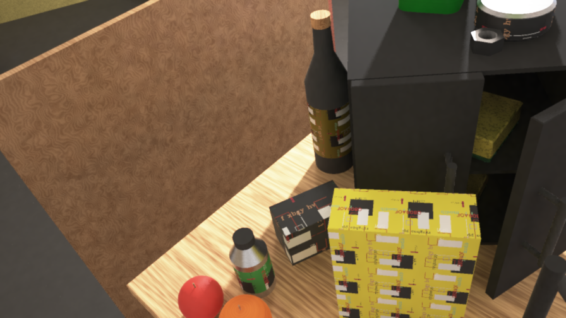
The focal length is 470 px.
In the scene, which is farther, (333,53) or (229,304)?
(333,53)

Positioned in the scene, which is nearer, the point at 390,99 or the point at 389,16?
the point at 390,99

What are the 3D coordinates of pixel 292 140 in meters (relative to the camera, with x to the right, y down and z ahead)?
(0.030, -0.058, 1.445)

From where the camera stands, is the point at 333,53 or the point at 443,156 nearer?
the point at 443,156

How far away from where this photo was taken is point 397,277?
538mm

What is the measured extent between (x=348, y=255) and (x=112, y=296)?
829 mm

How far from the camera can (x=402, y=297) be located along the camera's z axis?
1.854 feet

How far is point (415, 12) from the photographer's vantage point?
2.066 feet

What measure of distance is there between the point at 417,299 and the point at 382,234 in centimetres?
12.8

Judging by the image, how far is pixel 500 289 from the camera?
0.63 m

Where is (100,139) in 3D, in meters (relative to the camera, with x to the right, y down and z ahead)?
(-0.375, -0.041, 0.957)

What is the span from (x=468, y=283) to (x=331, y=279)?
0.770 ft

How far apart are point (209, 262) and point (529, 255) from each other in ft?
1.55

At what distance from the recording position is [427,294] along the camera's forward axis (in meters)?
0.55

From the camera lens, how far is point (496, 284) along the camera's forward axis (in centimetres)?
61.9

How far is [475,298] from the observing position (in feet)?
2.14

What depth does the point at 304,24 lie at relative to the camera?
127.4 cm

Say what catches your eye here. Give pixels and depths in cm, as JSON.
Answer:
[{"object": "can", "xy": [515, 17], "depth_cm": 52.1}, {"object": "bottle", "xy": [252, 264], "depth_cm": 64.7}, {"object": "box", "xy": [403, 252], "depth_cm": 50.5}]
